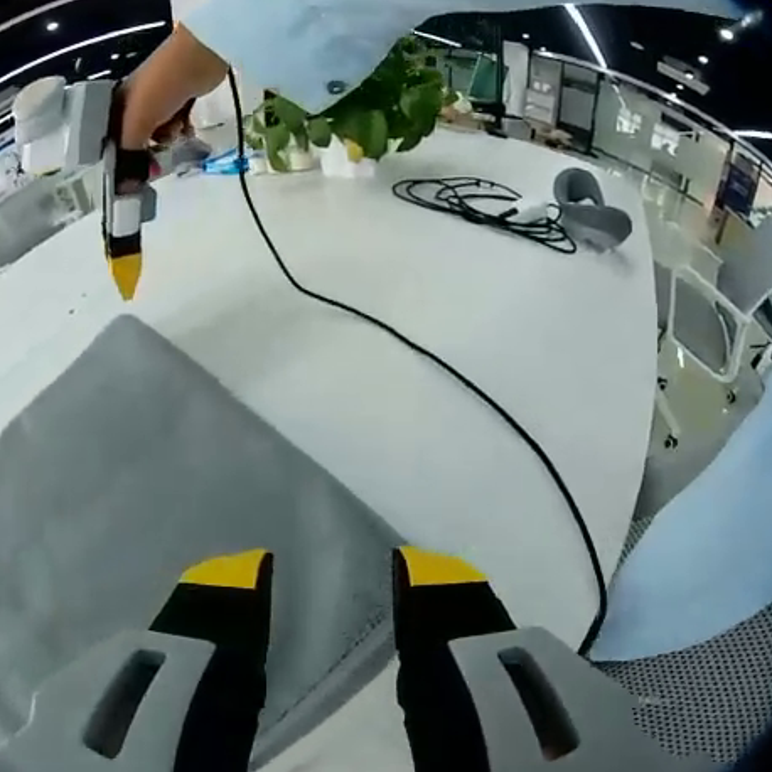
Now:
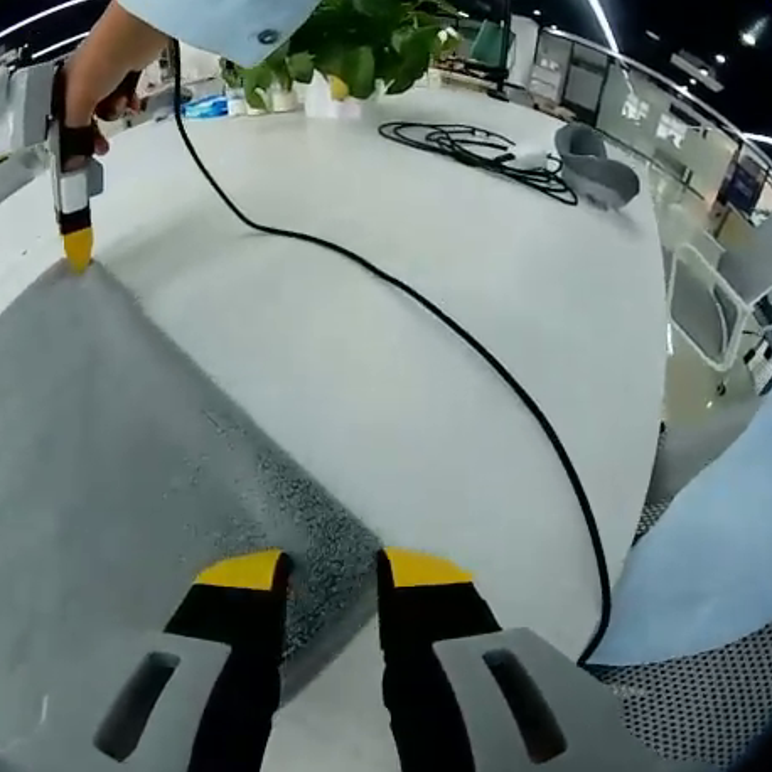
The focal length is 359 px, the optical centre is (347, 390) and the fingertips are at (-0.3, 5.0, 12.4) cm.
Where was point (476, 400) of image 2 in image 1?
[486, 438]
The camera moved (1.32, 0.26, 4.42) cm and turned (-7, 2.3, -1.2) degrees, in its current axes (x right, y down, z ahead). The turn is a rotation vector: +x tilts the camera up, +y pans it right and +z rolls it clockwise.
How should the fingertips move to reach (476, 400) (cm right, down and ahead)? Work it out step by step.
Match in image 1: (486, 438)
Lens distortion: small
Without the rotation = (486, 438) rotated by (7, -2.3, 1.2) degrees = (468, 396)
Disparity in x = 468 − 476 = -8 px, too small to triangulate
Depth by eye ≈ 17.4 cm
Right of the camera ≈ 6.6 cm
Down from the camera ≈ 0.5 cm
From the fingertips = (right, down, depth) − fingertips = (6.6, 0.5, 17.4) − (-0.3, 5.0, 12.4) = (6.9, -4.5, 5.0) cm
Is that point where the fingertips would close? no
